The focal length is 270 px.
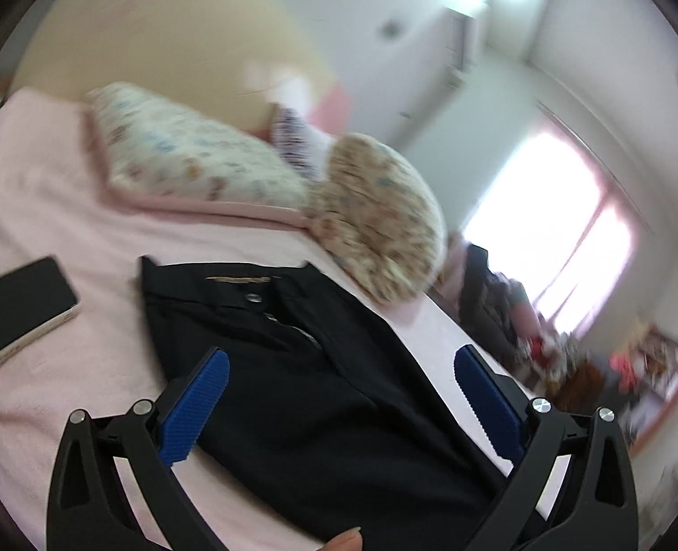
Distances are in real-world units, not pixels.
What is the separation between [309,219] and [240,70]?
0.54 meters

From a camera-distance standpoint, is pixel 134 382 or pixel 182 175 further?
pixel 182 175

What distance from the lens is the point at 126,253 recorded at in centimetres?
23.4

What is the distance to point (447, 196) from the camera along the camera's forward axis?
7.522 ft

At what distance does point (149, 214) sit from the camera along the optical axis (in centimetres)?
30.9

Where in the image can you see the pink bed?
[68,214]

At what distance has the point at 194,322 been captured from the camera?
0.742 feet

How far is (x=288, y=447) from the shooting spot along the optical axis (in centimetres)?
19.3

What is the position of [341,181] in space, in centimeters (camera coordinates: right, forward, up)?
(0.6, 78.7, 28.0)

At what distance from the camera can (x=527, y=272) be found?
6.628 feet

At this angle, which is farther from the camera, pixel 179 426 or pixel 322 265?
pixel 322 265

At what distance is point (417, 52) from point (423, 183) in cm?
141.8

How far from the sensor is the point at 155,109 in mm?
349

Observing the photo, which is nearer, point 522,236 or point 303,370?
point 303,370

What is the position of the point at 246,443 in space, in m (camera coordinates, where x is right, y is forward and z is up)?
(-0.069, 0.167, -0.124)

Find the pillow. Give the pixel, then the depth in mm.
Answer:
(197, 160), 352 mm

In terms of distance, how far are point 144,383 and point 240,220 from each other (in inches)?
16.99

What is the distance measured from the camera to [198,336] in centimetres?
21.3

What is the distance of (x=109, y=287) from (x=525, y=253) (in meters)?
2.64
